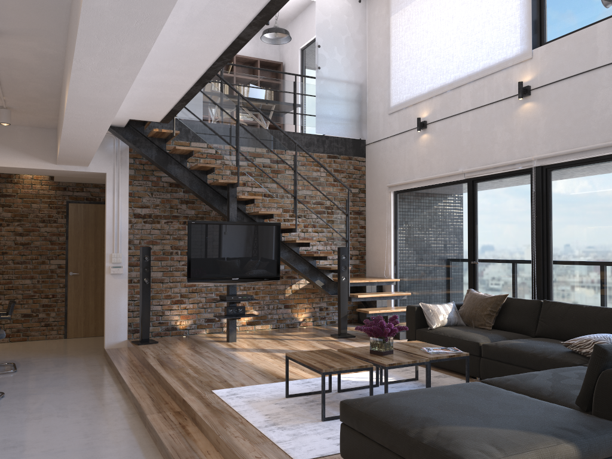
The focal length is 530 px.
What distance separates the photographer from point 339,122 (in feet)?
27.2

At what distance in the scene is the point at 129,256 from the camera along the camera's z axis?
692 cm

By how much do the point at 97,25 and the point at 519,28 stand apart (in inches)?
192

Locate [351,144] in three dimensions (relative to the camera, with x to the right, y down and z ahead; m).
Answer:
(0.73, -1.49, 8.47)

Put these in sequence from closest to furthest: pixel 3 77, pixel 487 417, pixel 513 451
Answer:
1. pixel 513 451
2. pixel 487 417
3. pixel 3 77

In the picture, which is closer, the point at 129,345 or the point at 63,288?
the point at 129,345

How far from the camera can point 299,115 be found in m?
8.18

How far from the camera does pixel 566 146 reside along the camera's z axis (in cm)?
529

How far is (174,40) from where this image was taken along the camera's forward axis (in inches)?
150

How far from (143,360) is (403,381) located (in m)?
2.87

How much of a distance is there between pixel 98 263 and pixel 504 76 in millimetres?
6421

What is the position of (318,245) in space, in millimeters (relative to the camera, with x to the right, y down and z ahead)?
(198, 118, 8169)

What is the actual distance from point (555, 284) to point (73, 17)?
4.94m

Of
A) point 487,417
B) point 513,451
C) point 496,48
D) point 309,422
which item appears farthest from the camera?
point 496,48

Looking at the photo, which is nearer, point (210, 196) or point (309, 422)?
point (309, 422)

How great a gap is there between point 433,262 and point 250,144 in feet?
9.50

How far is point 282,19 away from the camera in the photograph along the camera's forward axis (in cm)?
1111

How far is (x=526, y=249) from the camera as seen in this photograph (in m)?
5.82

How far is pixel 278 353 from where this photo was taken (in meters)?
5.96

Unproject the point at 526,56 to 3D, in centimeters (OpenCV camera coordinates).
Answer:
(238, -196, 573)

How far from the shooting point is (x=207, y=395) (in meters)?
4.22

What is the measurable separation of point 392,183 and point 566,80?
9.97 ft
